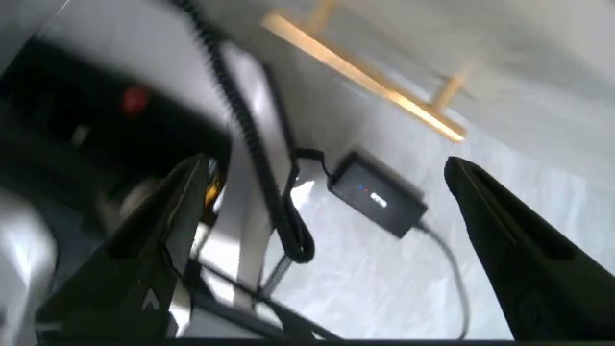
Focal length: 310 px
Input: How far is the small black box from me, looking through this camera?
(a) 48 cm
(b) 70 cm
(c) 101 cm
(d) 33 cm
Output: (b) 70 cm
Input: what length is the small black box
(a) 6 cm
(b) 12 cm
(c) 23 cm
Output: (c) 23 cm
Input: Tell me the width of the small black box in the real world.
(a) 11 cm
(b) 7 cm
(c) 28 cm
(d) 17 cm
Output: (a) 11 cm
